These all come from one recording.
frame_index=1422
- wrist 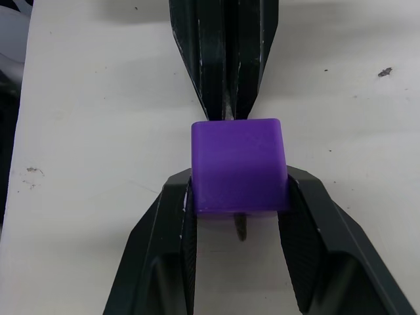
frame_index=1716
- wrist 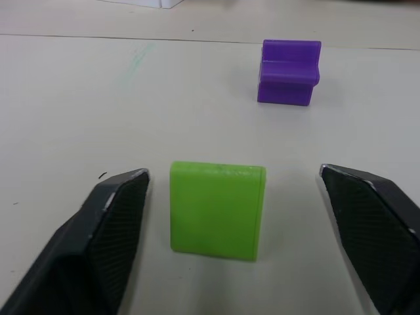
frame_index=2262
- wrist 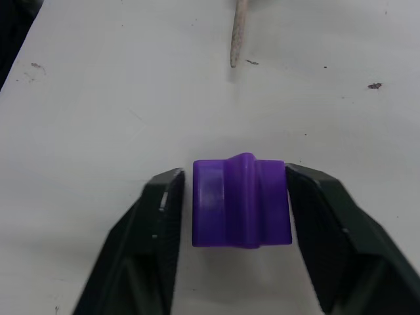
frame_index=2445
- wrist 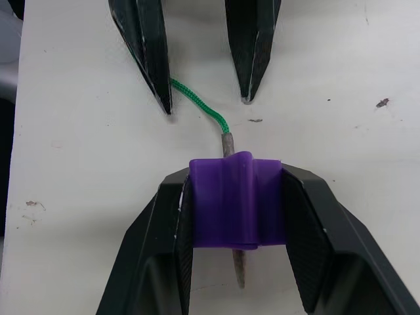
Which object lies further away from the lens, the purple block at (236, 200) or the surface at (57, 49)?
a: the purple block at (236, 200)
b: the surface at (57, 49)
b
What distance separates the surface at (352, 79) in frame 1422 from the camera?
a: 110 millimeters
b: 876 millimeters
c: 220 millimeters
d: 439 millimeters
a
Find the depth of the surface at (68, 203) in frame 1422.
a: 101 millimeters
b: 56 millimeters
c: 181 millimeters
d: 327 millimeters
a
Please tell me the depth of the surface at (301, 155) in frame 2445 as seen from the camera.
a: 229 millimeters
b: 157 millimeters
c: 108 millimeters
c
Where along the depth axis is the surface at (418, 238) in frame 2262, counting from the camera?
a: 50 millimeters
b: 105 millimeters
b
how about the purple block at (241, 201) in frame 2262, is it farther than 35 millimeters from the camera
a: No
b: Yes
b
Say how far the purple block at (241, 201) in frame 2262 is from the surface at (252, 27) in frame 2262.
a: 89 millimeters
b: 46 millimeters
a
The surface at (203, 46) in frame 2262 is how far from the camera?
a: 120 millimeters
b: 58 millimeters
a
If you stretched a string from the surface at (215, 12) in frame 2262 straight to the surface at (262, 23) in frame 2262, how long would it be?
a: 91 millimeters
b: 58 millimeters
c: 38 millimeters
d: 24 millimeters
d
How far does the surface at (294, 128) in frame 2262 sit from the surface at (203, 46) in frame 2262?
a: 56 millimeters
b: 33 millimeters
a
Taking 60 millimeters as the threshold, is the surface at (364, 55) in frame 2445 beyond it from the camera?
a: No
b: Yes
b
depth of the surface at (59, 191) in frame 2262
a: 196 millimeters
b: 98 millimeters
b
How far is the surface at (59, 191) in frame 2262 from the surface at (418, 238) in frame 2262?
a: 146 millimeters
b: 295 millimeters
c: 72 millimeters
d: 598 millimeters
a
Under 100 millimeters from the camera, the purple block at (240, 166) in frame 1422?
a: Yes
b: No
a
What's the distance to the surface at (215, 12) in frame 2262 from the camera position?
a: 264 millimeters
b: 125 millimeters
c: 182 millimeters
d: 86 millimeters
b
